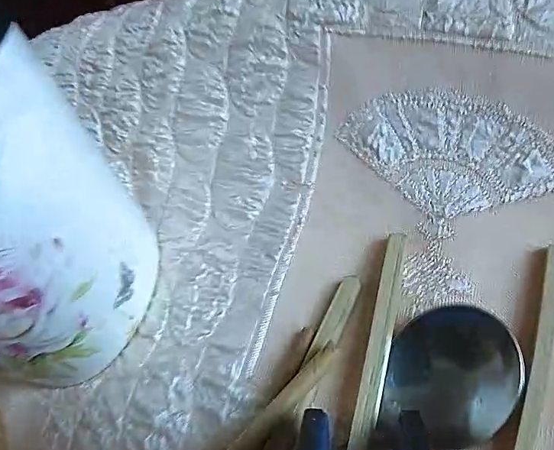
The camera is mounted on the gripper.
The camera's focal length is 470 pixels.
Let me know the depth of pixel (59,24). Answer: approximately 1.065 m
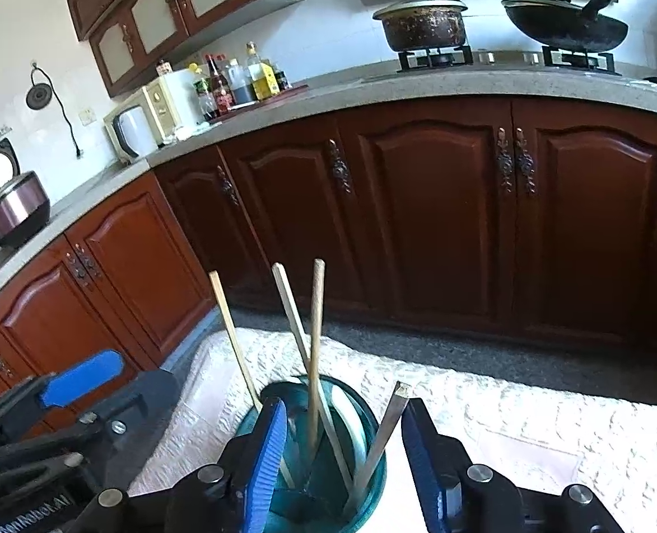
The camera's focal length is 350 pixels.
Let me know the depth of pixel (292,429). Answer: approximately 0.242 m
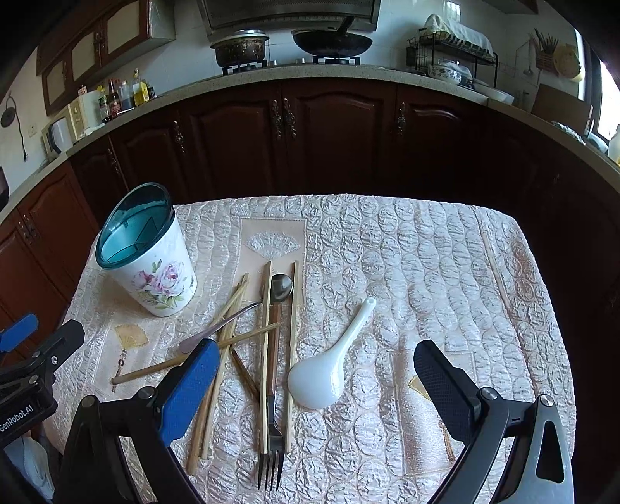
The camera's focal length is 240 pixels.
Let me know the depth of pixel (371,301). Answer: approximately 0.275 m
